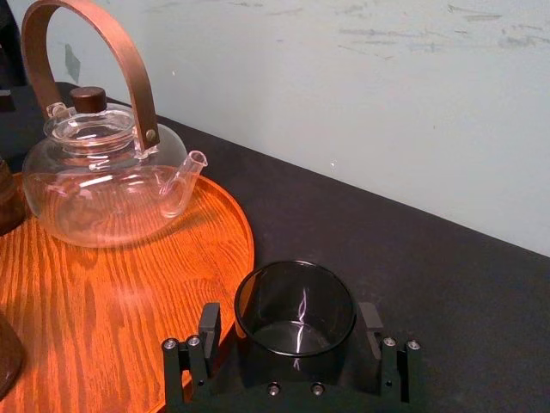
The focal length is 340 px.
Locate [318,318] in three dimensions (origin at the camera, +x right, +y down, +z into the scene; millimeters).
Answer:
(27, 71, 224)

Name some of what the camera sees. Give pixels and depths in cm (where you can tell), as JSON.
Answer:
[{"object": "round wooden tray", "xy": [103, 292], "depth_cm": 25.5}, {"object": "black table", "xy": [447, 284], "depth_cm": 27.3}, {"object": "dark glass", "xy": [296, 302]}]

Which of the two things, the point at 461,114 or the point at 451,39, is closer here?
the point at 451,39

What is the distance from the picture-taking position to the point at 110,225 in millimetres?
275

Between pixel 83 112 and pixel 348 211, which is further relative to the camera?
pixel 348 211

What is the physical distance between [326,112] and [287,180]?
9.1 cm

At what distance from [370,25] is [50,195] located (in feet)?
1.051

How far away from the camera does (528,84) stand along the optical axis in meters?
0.268

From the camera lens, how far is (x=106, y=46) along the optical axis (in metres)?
0.606

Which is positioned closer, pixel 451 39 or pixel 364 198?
pixel 451 39

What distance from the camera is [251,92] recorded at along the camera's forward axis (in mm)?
446

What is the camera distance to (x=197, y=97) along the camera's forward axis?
20.30 inches

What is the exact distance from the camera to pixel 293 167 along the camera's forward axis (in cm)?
43.7

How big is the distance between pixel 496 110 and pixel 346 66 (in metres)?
0.147

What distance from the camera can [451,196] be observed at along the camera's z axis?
344mm

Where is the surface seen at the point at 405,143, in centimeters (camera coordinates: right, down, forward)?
(13.3, -7.1, 35.0)

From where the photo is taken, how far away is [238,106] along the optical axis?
47.2 centimetres

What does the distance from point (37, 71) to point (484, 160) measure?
1.327ft
